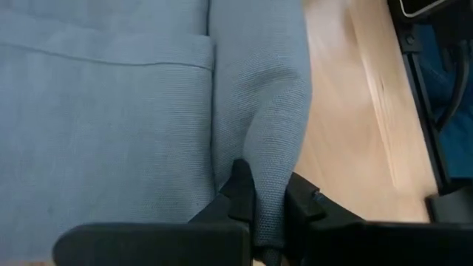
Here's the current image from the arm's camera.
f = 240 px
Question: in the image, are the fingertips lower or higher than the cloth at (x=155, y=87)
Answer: Lower.

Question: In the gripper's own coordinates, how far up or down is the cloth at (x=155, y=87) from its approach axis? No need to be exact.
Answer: 4 centimeters up.

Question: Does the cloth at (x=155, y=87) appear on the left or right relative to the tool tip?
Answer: Left.

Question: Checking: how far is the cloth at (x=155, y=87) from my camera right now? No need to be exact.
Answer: 10 centimeters.

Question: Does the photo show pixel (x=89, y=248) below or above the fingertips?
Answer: Below.

